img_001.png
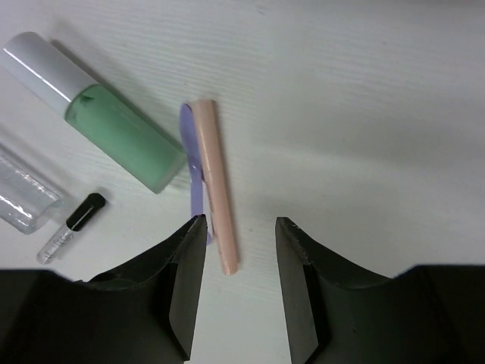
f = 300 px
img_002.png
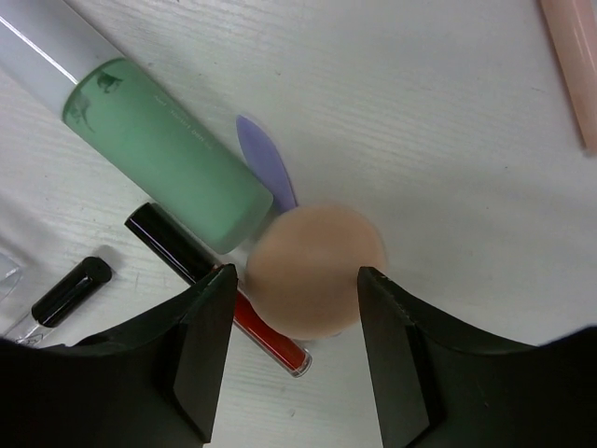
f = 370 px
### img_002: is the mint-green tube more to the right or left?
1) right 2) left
2

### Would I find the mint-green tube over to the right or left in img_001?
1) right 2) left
2

